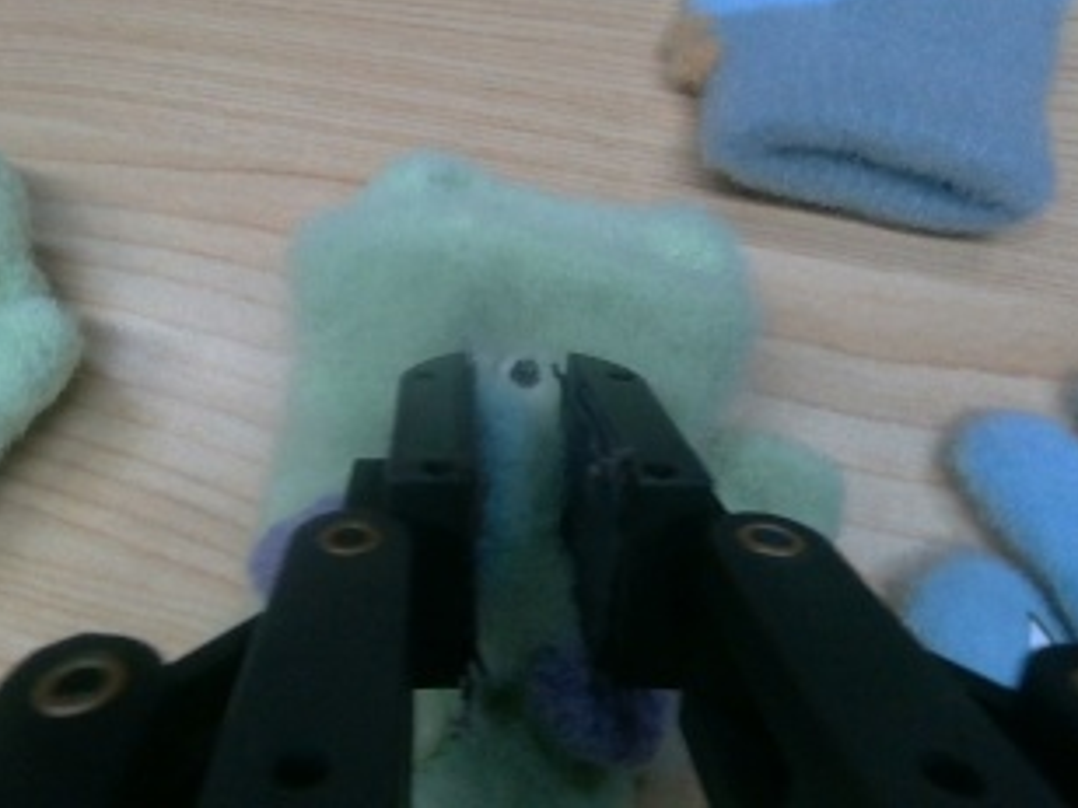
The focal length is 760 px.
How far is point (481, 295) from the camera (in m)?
0.093
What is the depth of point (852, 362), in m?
0.128
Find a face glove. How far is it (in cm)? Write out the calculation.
Position in the image: (876, 85)
Opposite edges: (701, 101), (1044, 101)
Size in the image = 1044 - 701 = 343 px
True size ≈ 5.9 cm
Depth = focal length * true size / size in the image = 760 * 5.9 / 343 = 13.1 cm
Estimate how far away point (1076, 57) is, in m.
0.158
